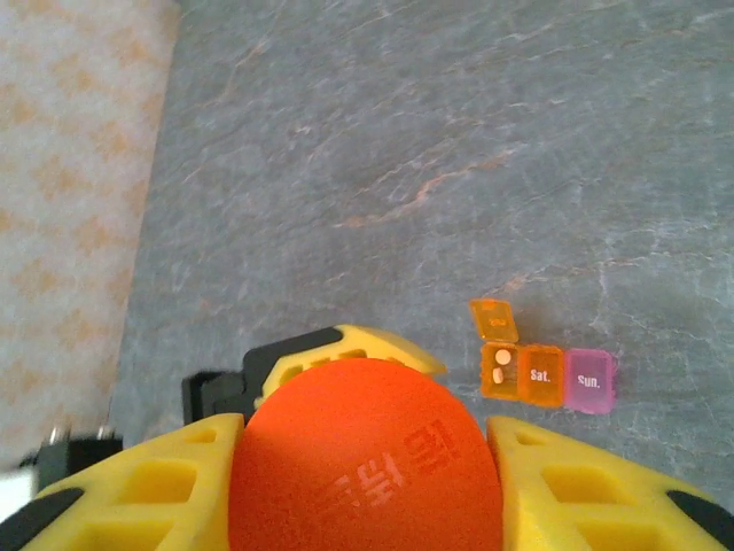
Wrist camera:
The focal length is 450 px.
Which would the camera see as farther away: the surface at (256, 212) or the surface at (100, 254)? The surface at (100, 254).
I need to know which is nearer the camera, the surface at (491, 260) or the surface at (380, 530). The surface at (380, 530).
Range to the surface at (674, 32) (centimeters)? Roughly is fine. Write numbers in words. Thirty centimetres.
What is the true 3D distance from the surface at (309, 330) to the surface at (270, 381) (centimeters)? Roughly is fine. Write numbers in words. Twenty-nine centimetres.
